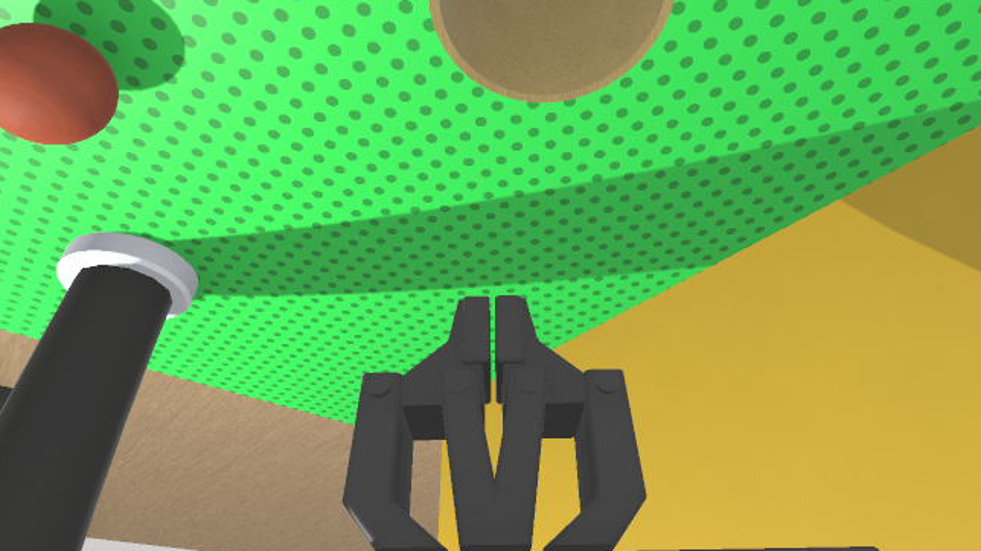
how far is the hand from the ball at x=43, y=84 at the finger tips
In m, please. 0.248 m
Along the gripper's forward direction, how far do the fingertips have left to pixel x=798, y=279, in m? 0.203 m
Give the straight-line distance between pixel x=419, y=216 and the tool tip. In m, please. 0.267 m
